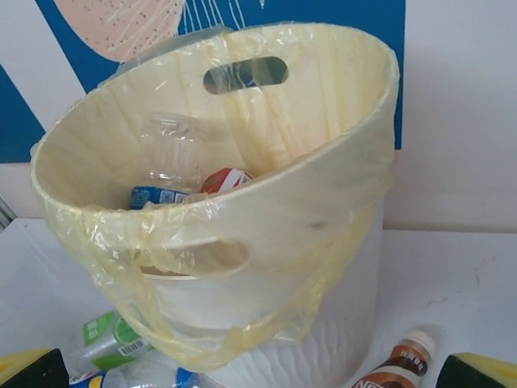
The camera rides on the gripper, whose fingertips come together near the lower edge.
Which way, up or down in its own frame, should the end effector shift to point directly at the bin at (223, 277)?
down
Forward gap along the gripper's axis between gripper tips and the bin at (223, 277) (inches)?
4.4 inches
